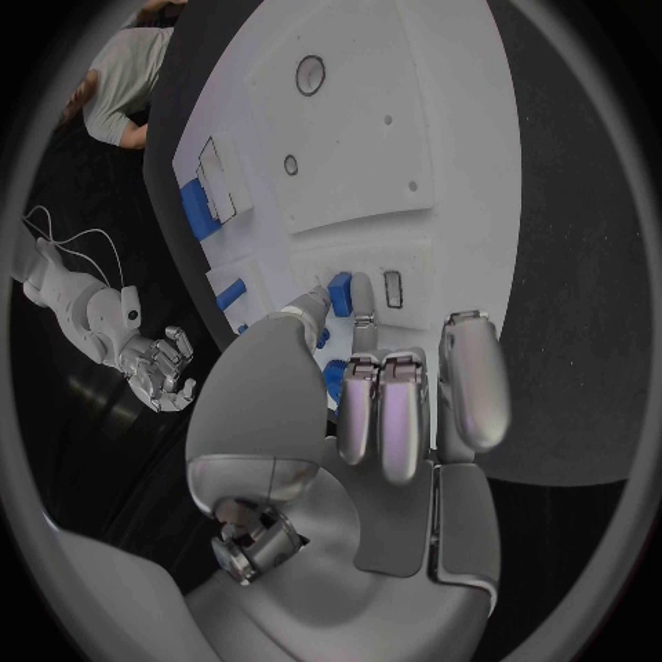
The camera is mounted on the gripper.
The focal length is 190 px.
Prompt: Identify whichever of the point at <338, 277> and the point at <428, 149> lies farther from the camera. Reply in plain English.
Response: The farther one is the point at <338, 277>.

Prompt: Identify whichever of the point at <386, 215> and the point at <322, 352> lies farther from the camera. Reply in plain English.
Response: The farther one is the point at <322, 352>.

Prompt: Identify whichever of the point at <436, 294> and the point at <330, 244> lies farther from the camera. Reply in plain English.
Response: The farther one is the point at <330, 244>.

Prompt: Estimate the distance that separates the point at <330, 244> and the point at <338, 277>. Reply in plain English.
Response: That's roughly 2.1 cm.

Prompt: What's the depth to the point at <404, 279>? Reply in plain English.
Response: Close to 10.9 cm.

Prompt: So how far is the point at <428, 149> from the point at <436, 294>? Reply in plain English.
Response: That's roughly 6.8 cm.

